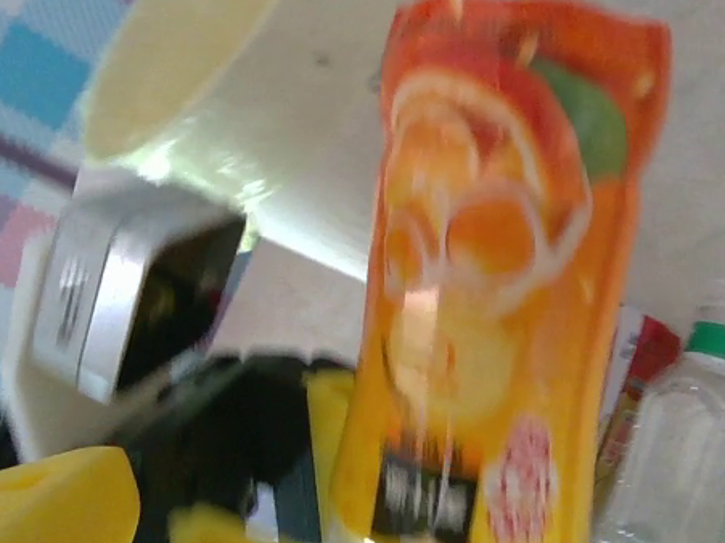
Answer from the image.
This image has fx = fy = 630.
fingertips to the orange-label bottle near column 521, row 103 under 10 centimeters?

Yes

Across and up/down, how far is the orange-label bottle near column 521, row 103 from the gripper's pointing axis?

Right by 1.4 centimeters, up by 4.2 centimeters

